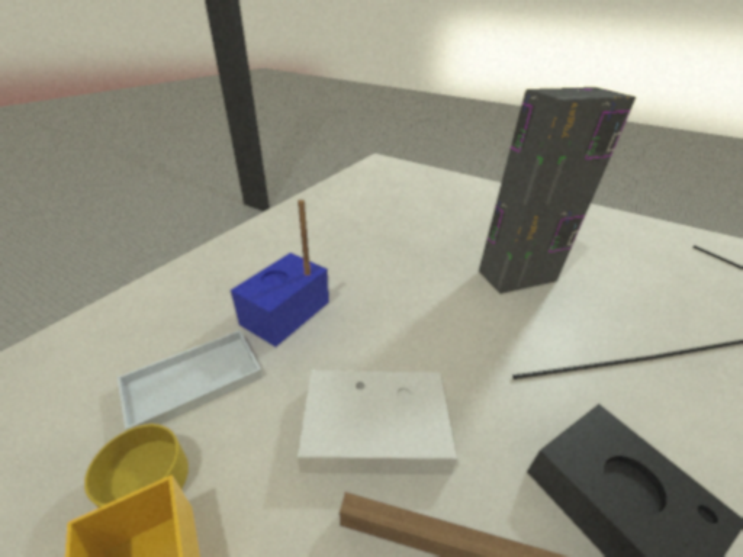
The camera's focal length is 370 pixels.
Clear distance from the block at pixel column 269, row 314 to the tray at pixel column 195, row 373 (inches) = 0.3
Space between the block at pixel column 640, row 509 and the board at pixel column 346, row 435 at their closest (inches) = 1.8
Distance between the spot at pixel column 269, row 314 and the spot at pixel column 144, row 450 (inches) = 4.3
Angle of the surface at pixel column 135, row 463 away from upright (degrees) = 90
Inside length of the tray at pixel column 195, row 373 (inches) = 3.2
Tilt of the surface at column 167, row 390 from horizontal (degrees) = 0
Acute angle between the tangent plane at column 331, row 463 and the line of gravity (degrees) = 2
